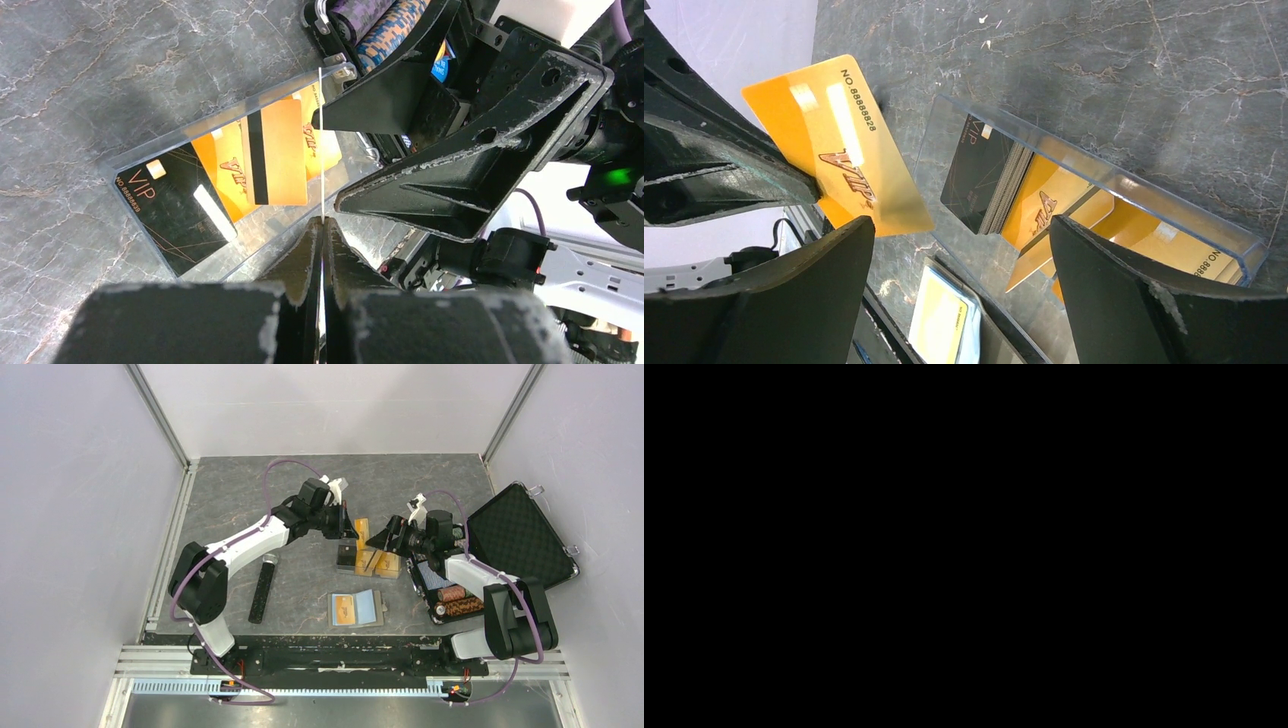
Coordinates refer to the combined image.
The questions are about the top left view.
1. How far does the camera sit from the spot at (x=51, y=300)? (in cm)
Its depth is about 21.0 centimetres.
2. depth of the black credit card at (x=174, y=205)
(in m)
Roughly 0.223 metres from the viewpoint.
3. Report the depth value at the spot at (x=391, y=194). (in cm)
It's 17.2 centimetres away.
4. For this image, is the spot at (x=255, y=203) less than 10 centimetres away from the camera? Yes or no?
No.
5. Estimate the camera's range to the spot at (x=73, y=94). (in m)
Looks like 0.204 metres.
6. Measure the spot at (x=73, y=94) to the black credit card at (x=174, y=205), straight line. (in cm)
That's roughly 9.1 centimetres.
